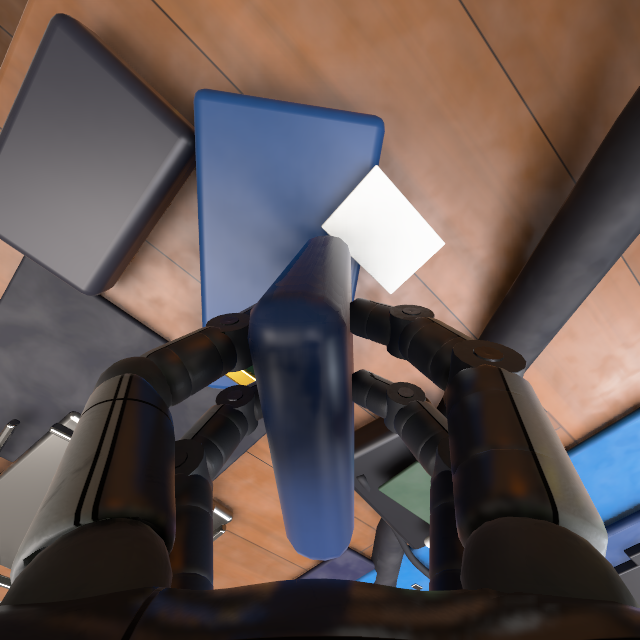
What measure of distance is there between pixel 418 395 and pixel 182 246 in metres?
0.230

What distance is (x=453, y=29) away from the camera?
20.0cm

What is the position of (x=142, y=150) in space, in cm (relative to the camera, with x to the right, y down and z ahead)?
(-11.9, -11.3, 19.5)

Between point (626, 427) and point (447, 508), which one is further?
point (626, 427)

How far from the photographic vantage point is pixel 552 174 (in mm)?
238

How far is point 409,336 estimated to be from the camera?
9.8 centimetres

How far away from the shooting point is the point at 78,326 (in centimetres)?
27.4

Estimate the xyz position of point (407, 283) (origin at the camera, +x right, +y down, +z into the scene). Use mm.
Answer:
(82, -34, 272)

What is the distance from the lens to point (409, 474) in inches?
11.67

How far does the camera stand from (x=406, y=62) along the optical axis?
0.679 feet

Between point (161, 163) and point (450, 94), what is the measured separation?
213 mm

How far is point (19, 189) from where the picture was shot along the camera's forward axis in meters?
0.203

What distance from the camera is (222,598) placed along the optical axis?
0.032 metres

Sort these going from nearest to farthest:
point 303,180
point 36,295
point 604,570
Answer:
1. point 604,570
2. point 303,180
3. point 36,295

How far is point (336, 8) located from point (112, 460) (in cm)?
27.7

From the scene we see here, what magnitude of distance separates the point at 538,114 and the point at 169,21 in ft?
0.890

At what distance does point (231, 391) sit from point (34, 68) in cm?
23.4

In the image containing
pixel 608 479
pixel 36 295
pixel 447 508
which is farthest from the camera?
pixel 608 479

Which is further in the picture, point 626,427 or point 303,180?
point 626,427

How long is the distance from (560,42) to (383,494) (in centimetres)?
42.9

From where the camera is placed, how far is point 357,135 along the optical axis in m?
0.181

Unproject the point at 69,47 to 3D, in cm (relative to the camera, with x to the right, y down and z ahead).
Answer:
(-14.9, -16.2, 17.3)

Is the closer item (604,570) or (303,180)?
(604,570)
